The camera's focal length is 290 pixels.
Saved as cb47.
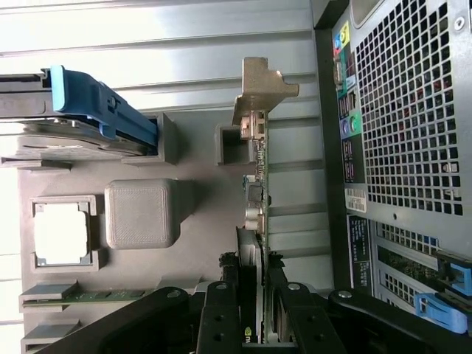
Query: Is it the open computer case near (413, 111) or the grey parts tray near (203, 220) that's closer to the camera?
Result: the open computer case
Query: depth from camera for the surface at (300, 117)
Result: 26.5 centimeters
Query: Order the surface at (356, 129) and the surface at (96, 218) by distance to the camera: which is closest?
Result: the surface at (356, 129)
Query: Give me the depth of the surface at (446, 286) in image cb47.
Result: 13.8 centimeters
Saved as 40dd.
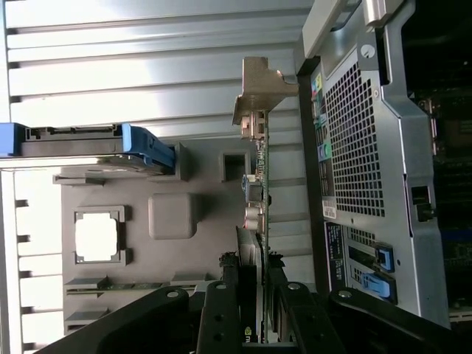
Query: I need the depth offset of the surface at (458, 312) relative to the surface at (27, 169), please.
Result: 10.4 centimeters
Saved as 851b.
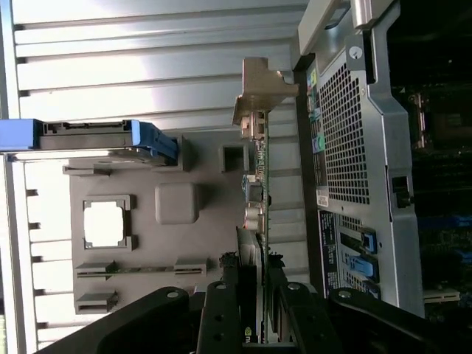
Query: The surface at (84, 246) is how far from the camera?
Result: 32.6 centimeters
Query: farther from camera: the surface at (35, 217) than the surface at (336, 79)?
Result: yes
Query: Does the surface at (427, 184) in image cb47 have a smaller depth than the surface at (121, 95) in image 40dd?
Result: yes
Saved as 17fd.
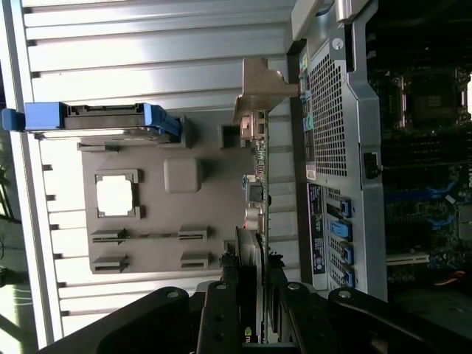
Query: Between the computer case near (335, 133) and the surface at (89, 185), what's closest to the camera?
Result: the computer case near (335, 133)
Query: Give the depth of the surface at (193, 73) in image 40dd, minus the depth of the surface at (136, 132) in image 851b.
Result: 15.2 centimeters
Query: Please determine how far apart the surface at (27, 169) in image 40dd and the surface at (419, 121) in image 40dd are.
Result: 24.6 centimeters
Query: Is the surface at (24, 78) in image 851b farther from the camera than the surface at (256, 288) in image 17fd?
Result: yes
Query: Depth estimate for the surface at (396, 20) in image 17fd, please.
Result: 34.2 centimeters
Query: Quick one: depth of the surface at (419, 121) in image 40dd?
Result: 16.3 centimeters
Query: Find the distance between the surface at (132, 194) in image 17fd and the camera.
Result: 36.3 centimeters
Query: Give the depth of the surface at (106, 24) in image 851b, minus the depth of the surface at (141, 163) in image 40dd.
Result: 14.9 centimeters
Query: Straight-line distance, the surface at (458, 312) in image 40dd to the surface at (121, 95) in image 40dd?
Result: 43.3 centimeters
